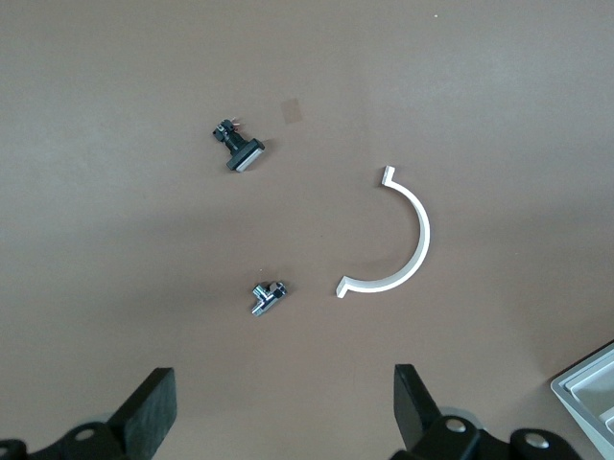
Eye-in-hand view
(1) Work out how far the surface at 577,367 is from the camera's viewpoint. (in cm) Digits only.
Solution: 56.2
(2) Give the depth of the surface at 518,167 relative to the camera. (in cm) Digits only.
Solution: 50.0
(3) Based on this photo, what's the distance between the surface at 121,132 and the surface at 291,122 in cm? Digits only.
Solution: 22.8
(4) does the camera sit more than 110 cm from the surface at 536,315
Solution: No.
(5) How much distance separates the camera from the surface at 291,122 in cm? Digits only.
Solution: 48.9
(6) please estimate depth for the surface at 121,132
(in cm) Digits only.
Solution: 49.4
